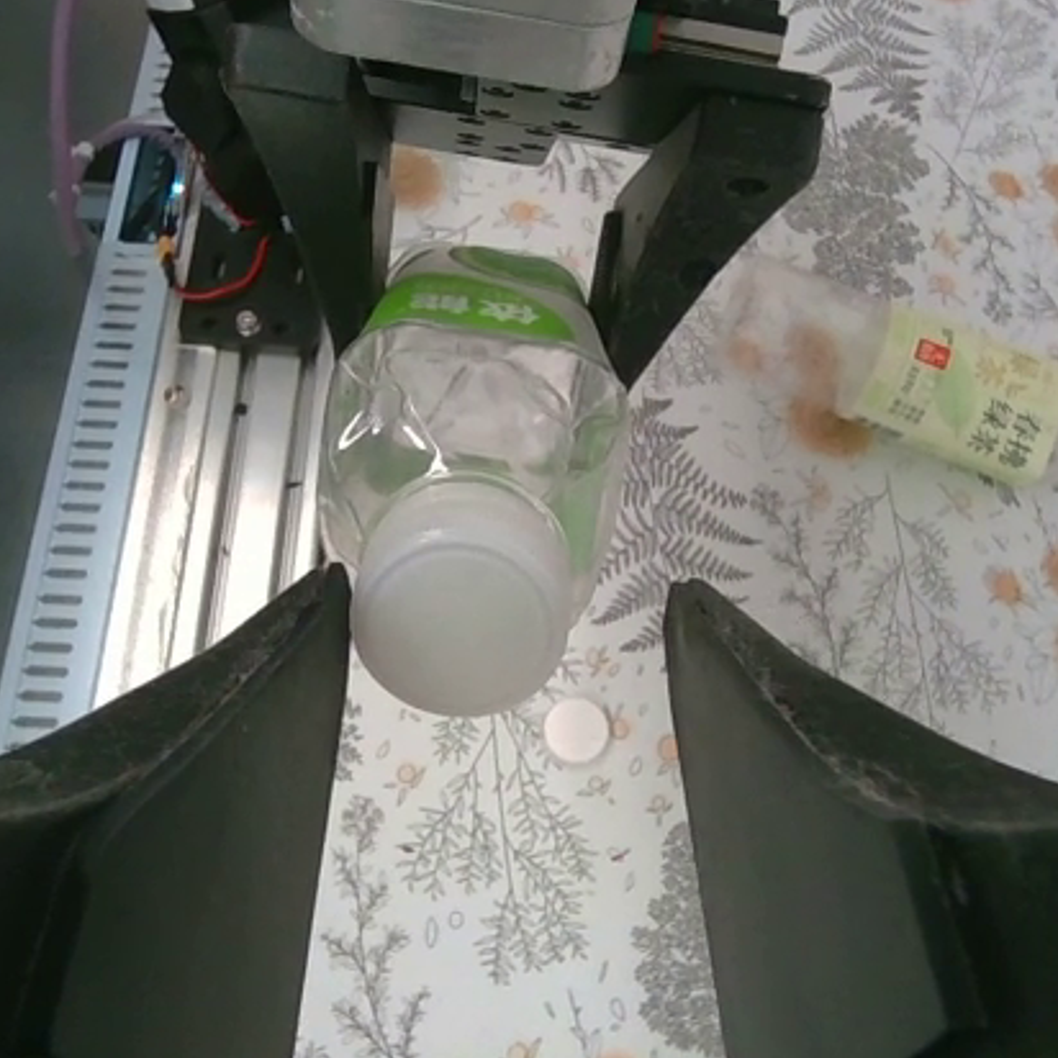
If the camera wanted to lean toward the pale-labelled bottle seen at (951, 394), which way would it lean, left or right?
right
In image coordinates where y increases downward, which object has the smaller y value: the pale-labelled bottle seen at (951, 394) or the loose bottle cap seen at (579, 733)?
the pale-labelled bottle
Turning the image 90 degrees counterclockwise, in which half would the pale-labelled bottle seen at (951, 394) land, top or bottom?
top
